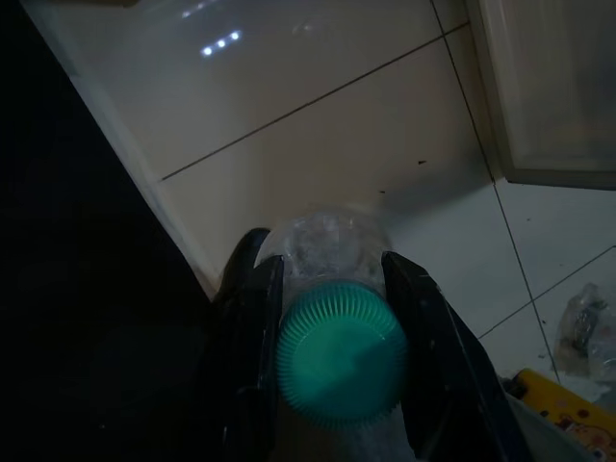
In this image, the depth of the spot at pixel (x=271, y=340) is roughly 0.075 m.
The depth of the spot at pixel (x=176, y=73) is 0.612 m.
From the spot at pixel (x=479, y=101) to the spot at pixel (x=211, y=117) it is 0.501 m.
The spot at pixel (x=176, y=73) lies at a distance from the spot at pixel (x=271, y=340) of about 0.631 m.
